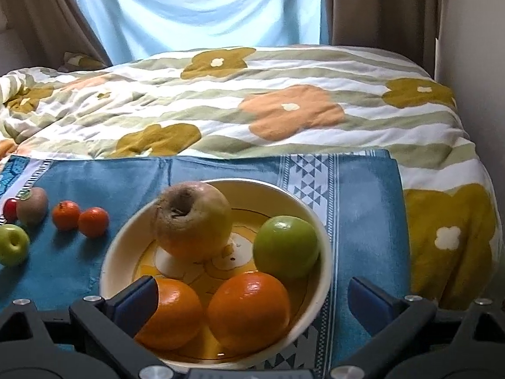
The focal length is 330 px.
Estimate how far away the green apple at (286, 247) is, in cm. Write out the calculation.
True size ~ 5.3 cm
Endpoints: (256, 235), (316, 259)
Apparent size = sqrt((316 - 256)**2 + (259 - 235)**2) = 65 px
Distance = focal length * true size / apparent size = 330 * 5.3 / 65 = 26.9 cm
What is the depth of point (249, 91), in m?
0.97
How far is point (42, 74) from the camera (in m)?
1.34
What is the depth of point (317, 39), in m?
1.46
